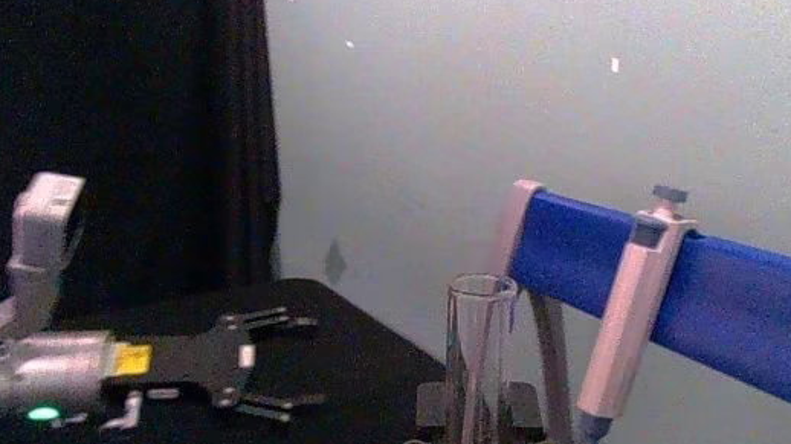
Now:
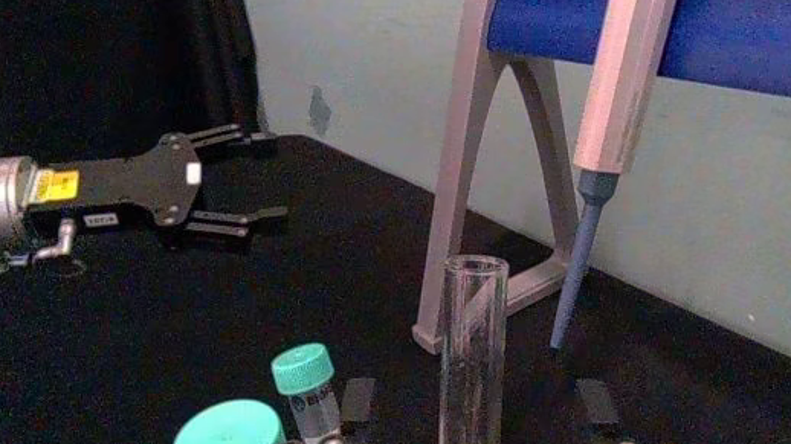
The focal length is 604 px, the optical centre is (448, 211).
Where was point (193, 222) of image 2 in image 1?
[244, 404]
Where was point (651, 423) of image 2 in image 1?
out of view
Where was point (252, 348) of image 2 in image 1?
out of view
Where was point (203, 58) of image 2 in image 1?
[233, 199]
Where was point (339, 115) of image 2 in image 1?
[355, 270]
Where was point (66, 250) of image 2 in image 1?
[134, 423]
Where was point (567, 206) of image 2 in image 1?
[562, 404]
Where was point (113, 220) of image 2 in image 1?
[174, 394]
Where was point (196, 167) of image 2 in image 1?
[249, 349]
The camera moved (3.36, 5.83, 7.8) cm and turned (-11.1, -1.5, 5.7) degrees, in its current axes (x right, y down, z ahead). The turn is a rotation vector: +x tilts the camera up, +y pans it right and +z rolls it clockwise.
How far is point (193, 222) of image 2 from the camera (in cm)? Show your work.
Match in image 1: (244, 404)
Lens distortion: small
Without the rotation = (244, 404) rotated by (11.1, 1.5, -5.7) degrees = (283, 298)
Disparity in x = 283 - 193 = 90 px
Pixels from centre = 283 - 448 = -165 px
Depth = (focal length × move right - pixels from centre × move ahead) / disparity = (604 × 3.36 - (-165) × 7.8) / 90 = (2029.44 - (-1287)) / 90 = 3316.44 / 90 = 36.8 cm
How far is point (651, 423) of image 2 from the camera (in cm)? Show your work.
Match in image 1: out of view, so can't triangulate
Depth by eye ≈ 35.4 cm
